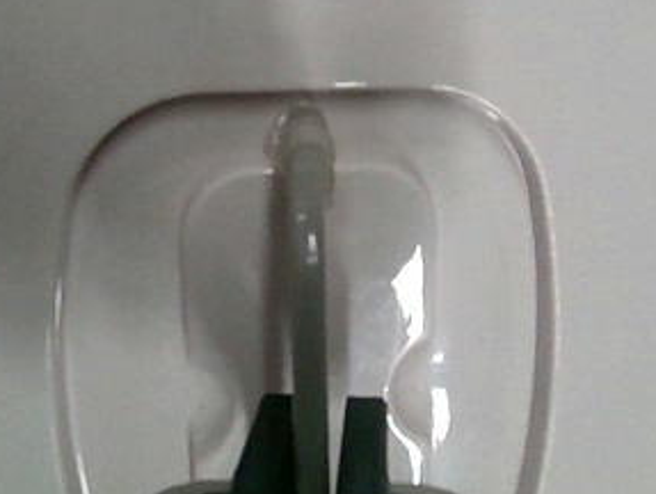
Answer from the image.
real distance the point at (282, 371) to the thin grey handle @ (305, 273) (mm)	25
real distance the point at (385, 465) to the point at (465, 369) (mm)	56
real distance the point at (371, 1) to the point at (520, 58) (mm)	31
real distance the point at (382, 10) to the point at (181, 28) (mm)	37
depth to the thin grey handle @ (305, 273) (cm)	16.8
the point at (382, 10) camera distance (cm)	16.0
